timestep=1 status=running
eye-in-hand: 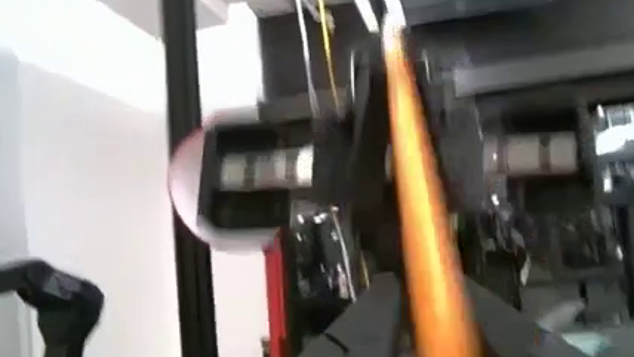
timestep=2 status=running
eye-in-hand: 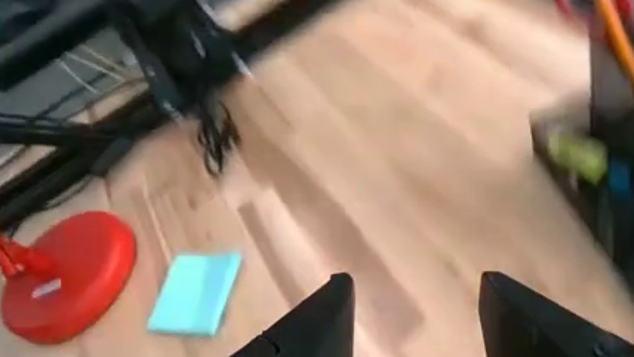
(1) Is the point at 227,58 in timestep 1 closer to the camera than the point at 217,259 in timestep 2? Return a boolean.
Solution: false
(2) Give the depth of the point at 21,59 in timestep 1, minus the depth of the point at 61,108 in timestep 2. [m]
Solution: 2.02 m
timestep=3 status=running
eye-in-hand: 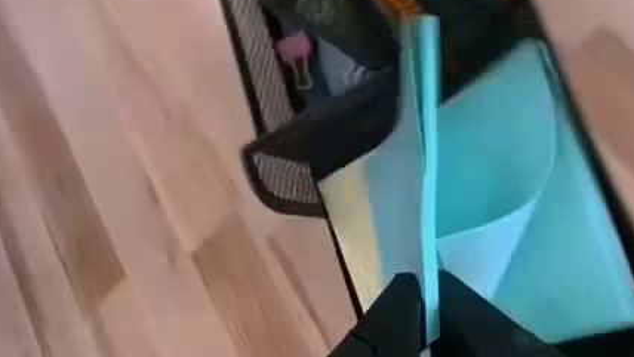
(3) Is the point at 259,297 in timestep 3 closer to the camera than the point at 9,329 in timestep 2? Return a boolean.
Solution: true
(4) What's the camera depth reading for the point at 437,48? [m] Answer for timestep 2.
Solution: approximately 0.54 m
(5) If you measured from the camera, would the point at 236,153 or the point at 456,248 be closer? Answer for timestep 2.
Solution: the point at 456,248
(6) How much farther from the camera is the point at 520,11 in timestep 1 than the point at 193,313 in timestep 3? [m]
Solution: 2.94 m
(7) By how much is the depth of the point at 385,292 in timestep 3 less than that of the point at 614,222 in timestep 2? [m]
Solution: 0.23 m
